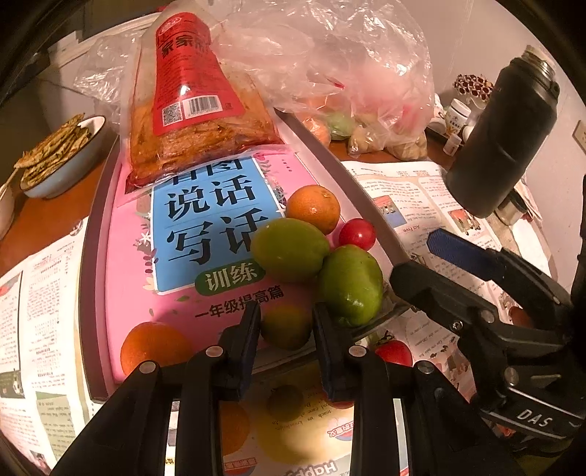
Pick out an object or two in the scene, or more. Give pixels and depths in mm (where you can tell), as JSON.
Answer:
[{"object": "small yellow-green fruit", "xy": [285, 328], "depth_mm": 106}, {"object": "red cherry tomato", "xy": [357, 234], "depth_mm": 157}, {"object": "black flask", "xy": [501, 139]}, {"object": "red snack pack", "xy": [197, 121], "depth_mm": 181}]

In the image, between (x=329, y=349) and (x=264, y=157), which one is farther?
(x=264, y=157)

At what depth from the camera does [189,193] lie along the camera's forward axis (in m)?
0.196

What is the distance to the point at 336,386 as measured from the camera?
6.7 centimetres

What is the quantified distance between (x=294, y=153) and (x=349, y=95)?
108 mm

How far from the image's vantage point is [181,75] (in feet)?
0.510

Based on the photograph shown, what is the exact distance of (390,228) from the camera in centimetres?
15.9

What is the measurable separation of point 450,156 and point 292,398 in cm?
50.0

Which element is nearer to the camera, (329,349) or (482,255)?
(329,349)

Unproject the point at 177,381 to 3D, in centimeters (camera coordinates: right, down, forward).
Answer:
(-4.0, 4.7, 6.4)

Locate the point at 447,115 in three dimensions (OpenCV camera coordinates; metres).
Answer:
(0.359, -0.305, 0.349)

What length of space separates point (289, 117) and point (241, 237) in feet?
0.563

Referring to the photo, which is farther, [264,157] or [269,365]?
[264,157]

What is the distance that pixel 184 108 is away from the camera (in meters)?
0.169

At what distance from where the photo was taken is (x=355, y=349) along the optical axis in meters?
0.079

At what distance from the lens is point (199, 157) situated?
20.3 centimetres

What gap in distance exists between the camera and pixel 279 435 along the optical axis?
10.9cm
